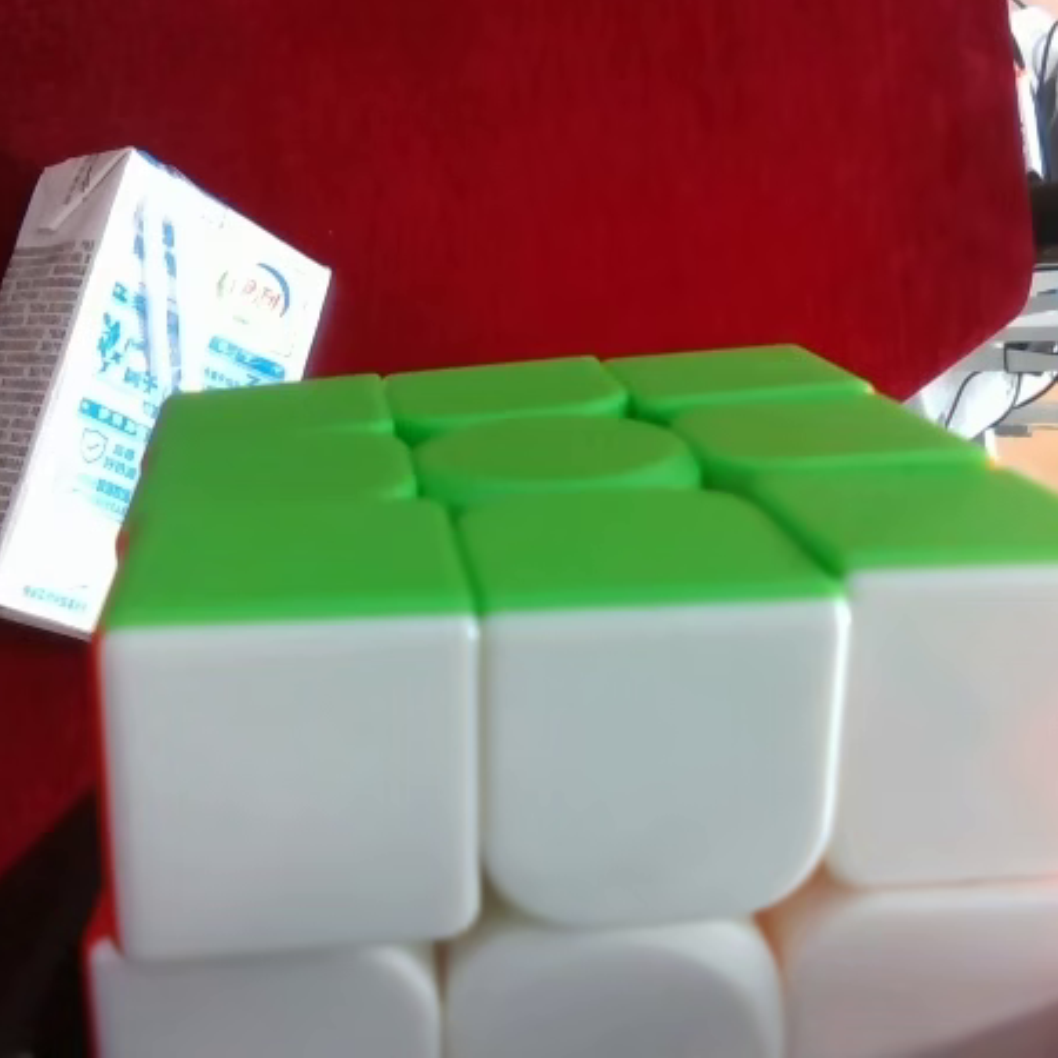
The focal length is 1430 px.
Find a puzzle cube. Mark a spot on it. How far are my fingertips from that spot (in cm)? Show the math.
Where the fingertips would meet: at (556, 830), depth ≈ 12.0 cm
Puzzle cube: at (534, 988), depth ≈ 7.4 cm
Forward = object depth - fingertip depth = 7.4 - 12.0 = -4.6 cm
Right of the fingertips ≈ -0.3 cm
Down from the fingertips ≈ -0.3 cm
Straight-line distance = sqrt(forward^2 + right^2 + down^2) = sqrt((-4.6)^2 + (-0.3)^2 + (-0.3)^2) = 4.6 cm
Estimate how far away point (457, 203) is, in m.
0.460
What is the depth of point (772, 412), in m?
0.097
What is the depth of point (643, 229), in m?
0.533
